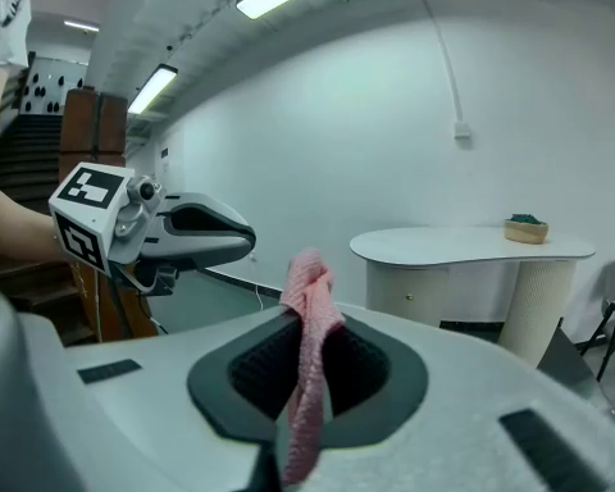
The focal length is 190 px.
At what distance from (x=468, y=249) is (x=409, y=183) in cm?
58.1

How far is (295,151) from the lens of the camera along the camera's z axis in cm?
138.3

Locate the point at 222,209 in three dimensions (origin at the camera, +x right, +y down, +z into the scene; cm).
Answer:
(-9.2, -3.7, 19.4)

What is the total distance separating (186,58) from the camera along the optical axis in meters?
1.268

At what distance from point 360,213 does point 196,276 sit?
2.245 meters

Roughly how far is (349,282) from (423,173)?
0.948 m

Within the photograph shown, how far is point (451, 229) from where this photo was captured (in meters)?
0.970

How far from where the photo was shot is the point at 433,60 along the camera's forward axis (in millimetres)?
724

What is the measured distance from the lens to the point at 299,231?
157.8 centimetres

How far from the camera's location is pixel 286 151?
141.9cm

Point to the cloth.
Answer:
(309, 286)

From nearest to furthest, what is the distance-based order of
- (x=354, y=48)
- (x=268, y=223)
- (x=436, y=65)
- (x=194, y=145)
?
(x=436, y=65)
(x=354, y=48)
(x=268, y=223)
(x=194, y=145)

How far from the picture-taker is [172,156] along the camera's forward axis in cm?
233.4

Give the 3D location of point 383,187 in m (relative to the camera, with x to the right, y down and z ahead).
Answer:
(0.502, -0.370, 1.163)

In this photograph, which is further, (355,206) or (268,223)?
(268,223)

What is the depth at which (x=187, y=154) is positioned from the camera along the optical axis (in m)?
2.117

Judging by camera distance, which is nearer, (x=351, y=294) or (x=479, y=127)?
(x=479, y=127)

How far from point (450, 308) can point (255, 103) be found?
2301 mm
